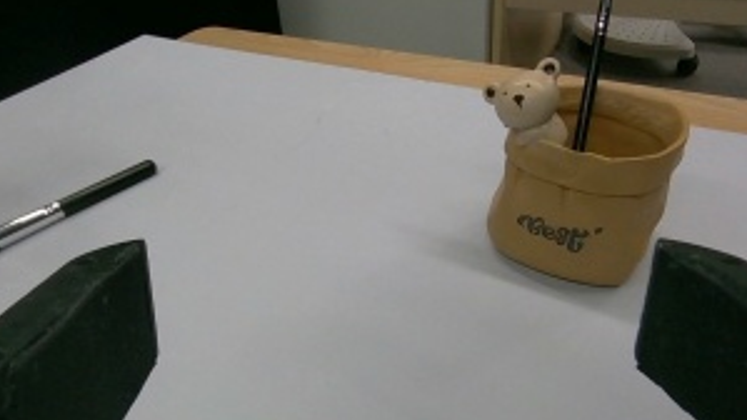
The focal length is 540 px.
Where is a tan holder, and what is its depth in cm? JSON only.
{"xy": [583, 201], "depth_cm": 24.1}
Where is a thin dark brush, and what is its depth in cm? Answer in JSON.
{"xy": [595, 41], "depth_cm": 26.8}
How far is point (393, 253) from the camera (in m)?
0.31
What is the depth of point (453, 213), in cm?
33.0
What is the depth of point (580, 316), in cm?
25.8
